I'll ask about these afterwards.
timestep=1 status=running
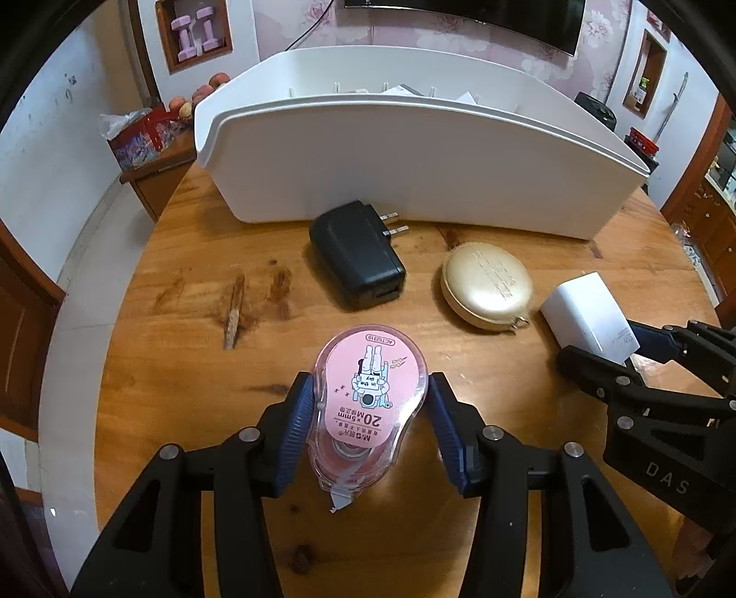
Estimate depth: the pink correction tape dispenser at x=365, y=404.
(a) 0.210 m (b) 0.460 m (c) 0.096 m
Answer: c
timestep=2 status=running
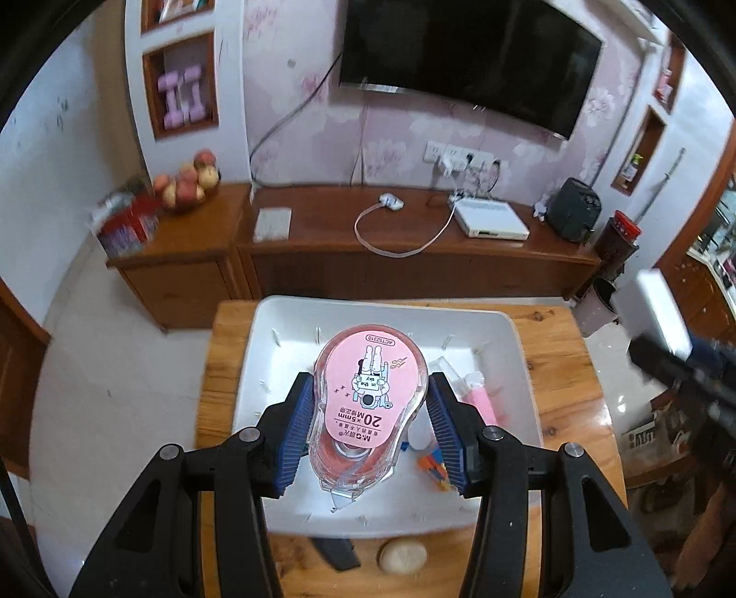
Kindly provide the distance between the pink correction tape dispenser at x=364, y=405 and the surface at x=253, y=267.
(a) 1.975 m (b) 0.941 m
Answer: b
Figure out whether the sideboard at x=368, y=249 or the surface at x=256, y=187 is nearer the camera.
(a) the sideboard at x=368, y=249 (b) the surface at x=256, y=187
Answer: a
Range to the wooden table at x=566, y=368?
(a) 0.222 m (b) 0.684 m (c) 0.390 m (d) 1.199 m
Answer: c
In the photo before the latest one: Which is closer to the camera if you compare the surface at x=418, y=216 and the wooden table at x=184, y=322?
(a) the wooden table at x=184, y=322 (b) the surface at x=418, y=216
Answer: a
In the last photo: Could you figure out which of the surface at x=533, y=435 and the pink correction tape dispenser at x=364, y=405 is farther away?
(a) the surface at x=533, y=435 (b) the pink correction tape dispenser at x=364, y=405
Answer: a
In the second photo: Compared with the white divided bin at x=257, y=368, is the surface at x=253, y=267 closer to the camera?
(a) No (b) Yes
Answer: a
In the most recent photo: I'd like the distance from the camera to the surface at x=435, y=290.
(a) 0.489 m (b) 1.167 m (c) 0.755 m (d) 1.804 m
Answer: b
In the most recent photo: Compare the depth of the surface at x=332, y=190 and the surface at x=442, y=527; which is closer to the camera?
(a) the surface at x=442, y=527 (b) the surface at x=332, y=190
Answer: a
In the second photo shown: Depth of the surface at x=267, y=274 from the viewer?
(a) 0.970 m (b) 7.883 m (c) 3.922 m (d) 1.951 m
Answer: a
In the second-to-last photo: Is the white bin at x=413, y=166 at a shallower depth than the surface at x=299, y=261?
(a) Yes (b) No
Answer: a
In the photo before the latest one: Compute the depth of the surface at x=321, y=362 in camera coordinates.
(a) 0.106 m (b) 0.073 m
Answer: a
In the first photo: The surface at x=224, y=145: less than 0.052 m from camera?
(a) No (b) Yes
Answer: a
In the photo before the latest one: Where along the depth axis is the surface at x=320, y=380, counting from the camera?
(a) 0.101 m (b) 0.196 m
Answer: a
